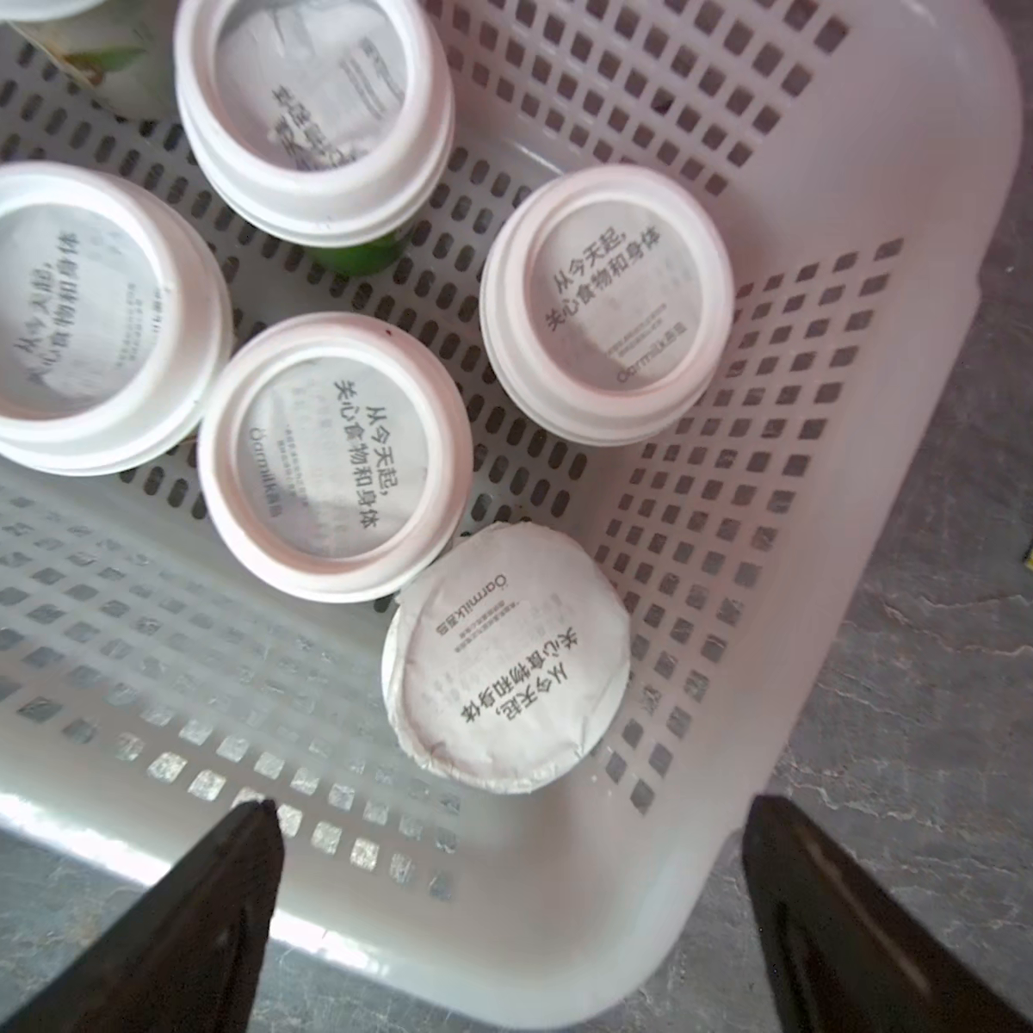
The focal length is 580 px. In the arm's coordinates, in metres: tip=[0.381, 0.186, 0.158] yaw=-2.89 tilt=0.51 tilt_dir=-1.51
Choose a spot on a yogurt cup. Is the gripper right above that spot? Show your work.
Yogurt cup: pixel (609, 274)
Where the gripper would land: (481, 703)
Gap right in the picture: about 0.036 m
Gap up in the picture: about 0.115 m
Picture right, in the arm's axes = (cos(yaw), sin(yaw)) = (cos(-2.89), sin(-2.89)) = (-0.969, -0.249)
Picture up, in the arm's axes = (-sin(yaw), cos(yaw)) = (0.249, -0.969)
Move = gap right * picture right + gap up * picture up = 0.036 * (-0.969, -0.249) + 0.115 * (0.249, -0.969) = (-0.006, -0.120) m
Goal = tip + move = (0.381, 0.186) + (-0.006, -0.120) = (0.375, 0.066) m
Distance to move = sqrt((-0.006)^2 + (-0.120)^2) = 0.120 m
Lined up (within 0.02 m)? 0.120 >= 0.02, so no
